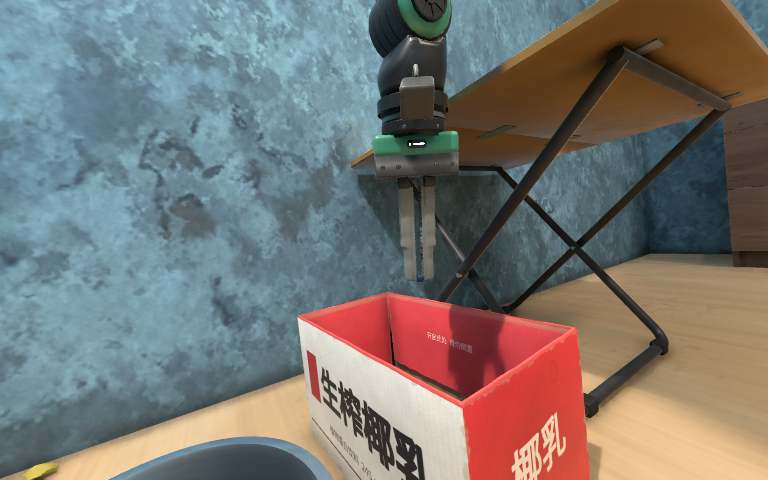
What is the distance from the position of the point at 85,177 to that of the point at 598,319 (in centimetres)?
119.9

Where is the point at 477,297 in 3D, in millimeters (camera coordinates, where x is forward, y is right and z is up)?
(966, 316, -194)

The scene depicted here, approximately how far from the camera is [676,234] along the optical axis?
5.289 feet

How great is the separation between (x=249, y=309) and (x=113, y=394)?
0.818 ft

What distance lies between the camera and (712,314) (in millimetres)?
747

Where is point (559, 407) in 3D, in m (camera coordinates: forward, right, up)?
(0.266, 0.163, -0.156)

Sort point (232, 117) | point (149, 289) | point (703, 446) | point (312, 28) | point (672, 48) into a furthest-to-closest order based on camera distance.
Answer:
point (312, 28) → point (232, 117) → point (149, 289) → point (703, 446) → point (672, 48)

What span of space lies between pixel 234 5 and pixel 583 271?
1.57 m

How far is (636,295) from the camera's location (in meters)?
0.97

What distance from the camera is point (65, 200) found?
47.9 cm

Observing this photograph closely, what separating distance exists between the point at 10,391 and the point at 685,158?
2564mm

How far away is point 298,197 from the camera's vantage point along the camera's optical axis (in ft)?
2.21

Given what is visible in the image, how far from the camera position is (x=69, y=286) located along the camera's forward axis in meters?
0.48

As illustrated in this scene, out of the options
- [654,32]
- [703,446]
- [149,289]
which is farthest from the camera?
[149,289]

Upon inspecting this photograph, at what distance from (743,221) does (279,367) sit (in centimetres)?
178.5

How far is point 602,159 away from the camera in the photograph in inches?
56.91

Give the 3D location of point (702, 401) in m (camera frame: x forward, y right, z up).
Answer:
(0.435, 0.484, -0.246)

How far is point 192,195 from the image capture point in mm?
569

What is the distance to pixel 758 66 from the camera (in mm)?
391

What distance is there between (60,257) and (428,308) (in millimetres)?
615

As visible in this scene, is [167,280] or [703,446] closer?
[703,446]

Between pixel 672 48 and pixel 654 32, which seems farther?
pixel 672 48

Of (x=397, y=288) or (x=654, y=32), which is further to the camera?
(x=397, y=288)
